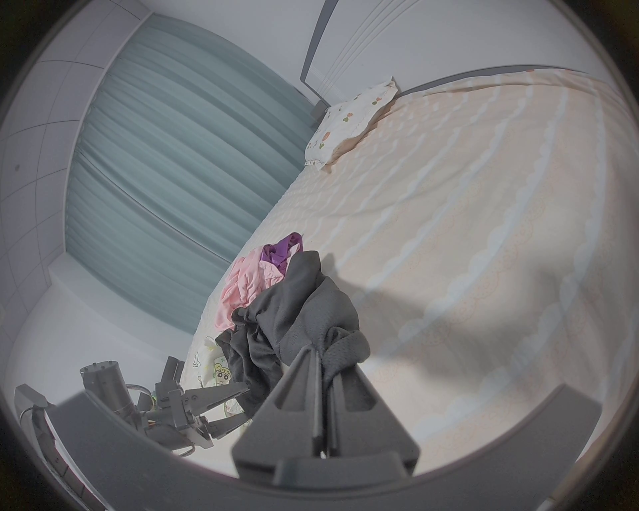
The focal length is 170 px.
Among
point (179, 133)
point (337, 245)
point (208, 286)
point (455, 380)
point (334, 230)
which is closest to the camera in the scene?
point (455, 380)

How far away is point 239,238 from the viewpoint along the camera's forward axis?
65.13 inches

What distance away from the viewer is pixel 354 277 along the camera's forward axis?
235mm

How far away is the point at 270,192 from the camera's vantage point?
1509mm

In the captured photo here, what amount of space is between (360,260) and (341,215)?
5.54 inches

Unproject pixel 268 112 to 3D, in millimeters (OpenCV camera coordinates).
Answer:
(-422, -1206, 1159)

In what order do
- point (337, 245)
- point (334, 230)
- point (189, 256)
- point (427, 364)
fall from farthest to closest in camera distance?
point (189, 256) → point (334, 230) → point (337, 245) → point (427, 364)

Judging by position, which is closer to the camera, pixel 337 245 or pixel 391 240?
pixel 391 240

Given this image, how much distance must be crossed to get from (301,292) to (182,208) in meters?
1.79

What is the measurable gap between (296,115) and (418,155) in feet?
4.83

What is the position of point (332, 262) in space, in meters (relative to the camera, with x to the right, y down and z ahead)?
(0.023, 0.011, 0.293)

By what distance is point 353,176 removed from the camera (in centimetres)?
41.5

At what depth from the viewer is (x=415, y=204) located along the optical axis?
0.21m

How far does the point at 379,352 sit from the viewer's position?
0.15 m

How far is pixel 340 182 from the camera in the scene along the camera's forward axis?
0.46 m

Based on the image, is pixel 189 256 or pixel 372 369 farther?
pixel 189 256

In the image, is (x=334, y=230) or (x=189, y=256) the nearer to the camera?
(x=334, y=230)

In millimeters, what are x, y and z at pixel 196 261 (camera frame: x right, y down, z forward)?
(-1350, 61, 1661)

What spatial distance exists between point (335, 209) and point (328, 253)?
125 millimetres

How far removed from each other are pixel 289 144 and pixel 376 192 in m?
1.41

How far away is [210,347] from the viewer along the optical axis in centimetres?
29.0

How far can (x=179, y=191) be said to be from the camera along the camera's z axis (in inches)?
50.13

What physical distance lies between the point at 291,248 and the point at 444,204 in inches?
13.10
